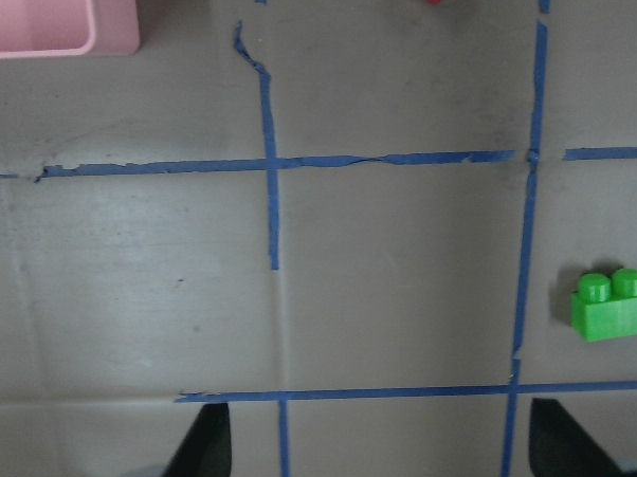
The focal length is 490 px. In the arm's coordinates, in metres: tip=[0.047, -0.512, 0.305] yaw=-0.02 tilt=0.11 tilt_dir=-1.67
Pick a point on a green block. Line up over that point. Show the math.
Green block: at (612, 308)
Going straight down, the gripper lands at: (357, 231)
Offset right in the image: about 0.234 m
Offset up in the image: about -0.071 m
Image right, in the arm's axes = (cos(yaw), sin(yaw)) = (cos(-0.02), sin(-0.02)) = (1.000, -0.020)
Image up, in the arm's axes = (-sin(yaw), cos(yaw)) = (0.020, 1.000)
Move = offset right * image right + offset up * image up = 0.234 * (1.000, -0.020) + (-0.071) * (0.020, 1.000) = (0.233, -0.076) m
Target = tip + move = (0.047, -0.512) + (0.233, -0.076) = (0.280, -0.588) m
Length of the move = sqrt(0.233^2 + (-0.076)^2) = 0.245 m
Lined up before moving (within 0.02 m)? 0.245 >= 0.02, so no
